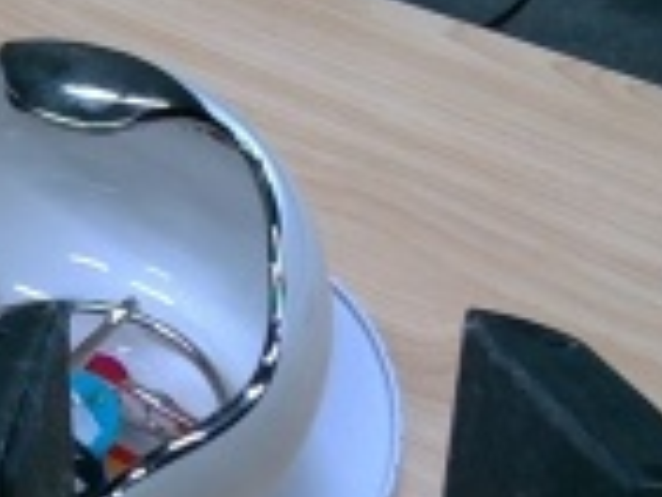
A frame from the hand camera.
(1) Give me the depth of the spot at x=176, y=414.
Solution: It's 25.3 centimetres away.
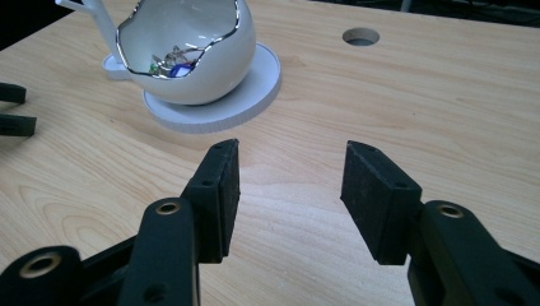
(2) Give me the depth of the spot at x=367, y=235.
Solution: It's 8.7 centimetres away.
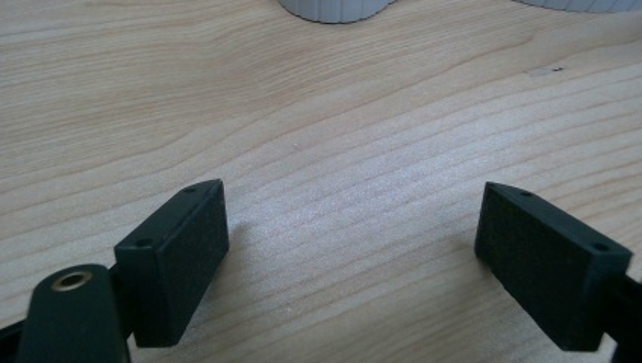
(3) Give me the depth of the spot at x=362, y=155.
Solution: It's 15.8 centimetres away.
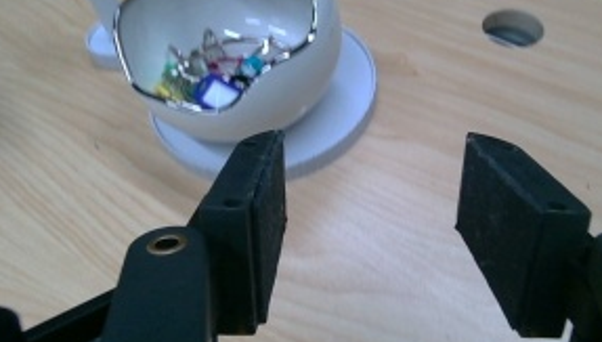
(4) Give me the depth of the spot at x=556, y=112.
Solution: It's 30.6 centimetres away.
